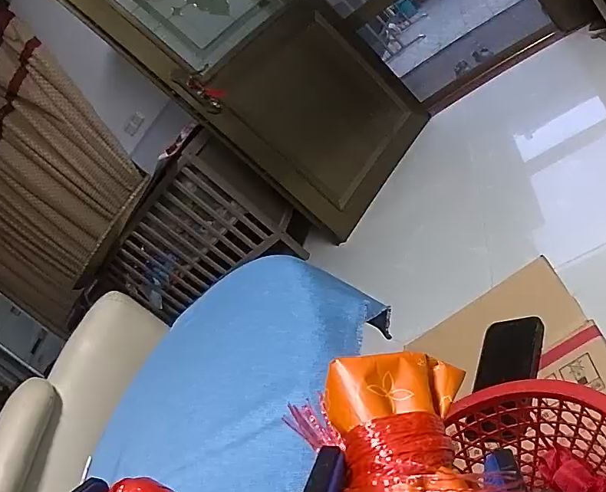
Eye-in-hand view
Between the spot at pixel (x=539, y=211) and the spot at pixel (x=188, y=54), the more distant from the lens is the spot at pixel (x=188, y=54).
Between the spot at pixel (x=342, y=145) and the spot at pixel (x=560, y=202), the more distant from the lens is the spot at pixel (x=342, y=145).
Between the spot at pixel (x=423, y=121) and the spot at pixel (x=495, y=339), the more distant from the lens is the spot at pixel (x=423, y=121).
The spot at pixel (x=350, y=16) lies at roughly 2.47 m from the camera.
The Euclidean distance from the spot at pixel (x=342, y=145) to the spot at pixel (x=495, y=339) measures 1.88 m.
